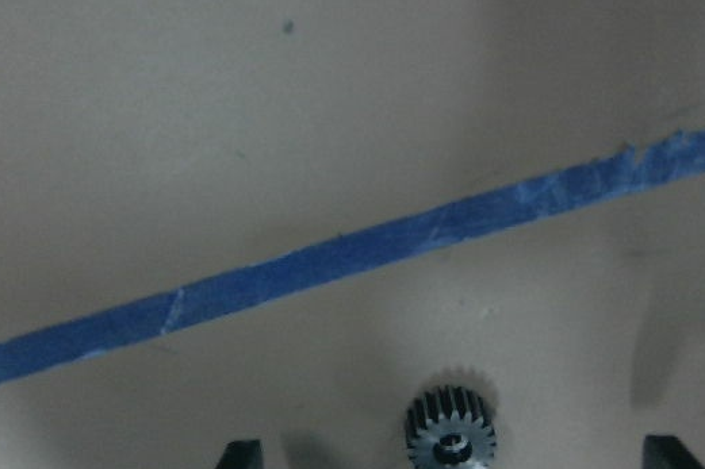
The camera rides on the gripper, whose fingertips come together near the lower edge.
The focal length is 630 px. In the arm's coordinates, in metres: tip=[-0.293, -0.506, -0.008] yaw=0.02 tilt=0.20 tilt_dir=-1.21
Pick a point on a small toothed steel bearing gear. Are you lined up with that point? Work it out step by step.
Small toothed steel bearing gear: at (448, 423)
Where the gripper would land: (448, 451)
Gap right in the picture ≈ -0.002 m
Gap up in the picture ≈ 0.012 m
Picture right, in the arm's axes = (cos(yaw), sin(yaw)) = (cos(0.02), sin(0.02)) = (1.000, 0.020)
Picture up, in the arm's axes = (-sin(yaw), cos(yaw)) = (-0.020, 1.000)
Move = gap right × picture right + gap up × picture up = -0.002 × (1.000, 0.020) + 0.012 × (-0.020, 1.000) = (-0.002, 0.012) m
Target = tip + move = (-0.293, -0.506) + (-0.002, 0.012) = (-0.295, -0.494) m
Distance to move = √((-0.002)² + 0.012²) = 0.012 m
Lined up (within 0.02 m)? 0.012 < 0.02, so yes
